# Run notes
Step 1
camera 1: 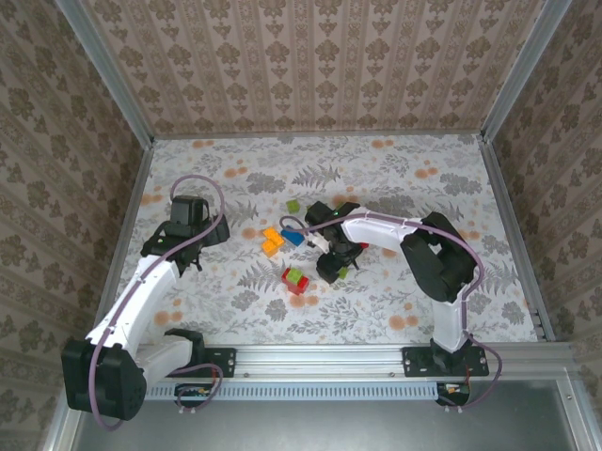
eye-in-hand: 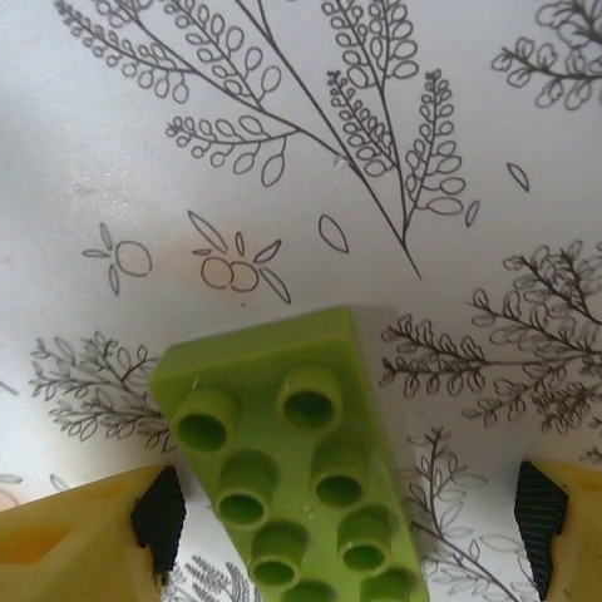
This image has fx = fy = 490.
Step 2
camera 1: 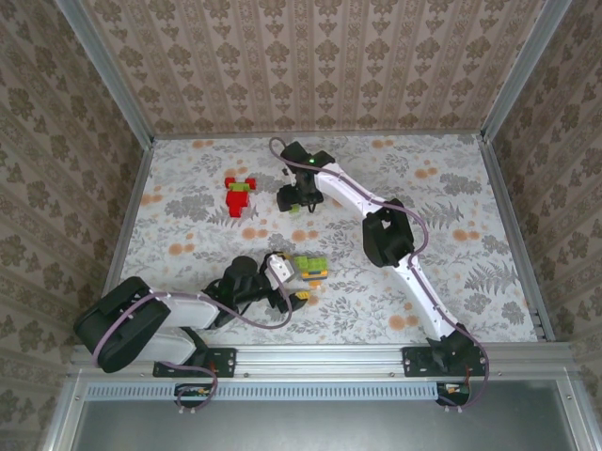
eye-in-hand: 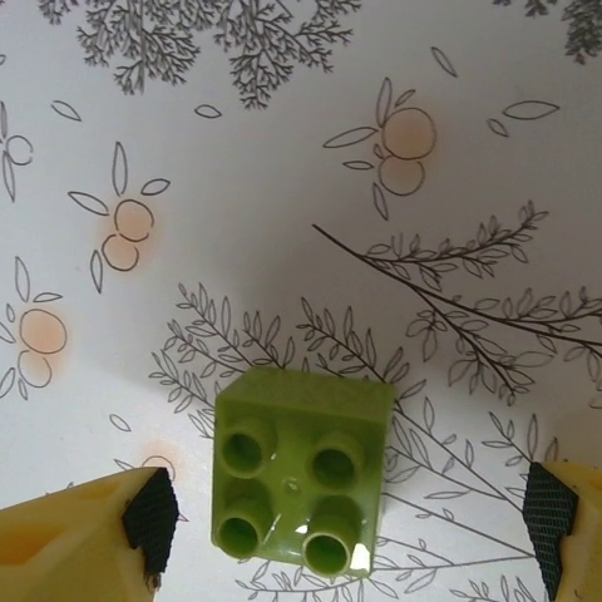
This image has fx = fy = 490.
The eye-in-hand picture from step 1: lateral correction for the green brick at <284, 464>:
Left
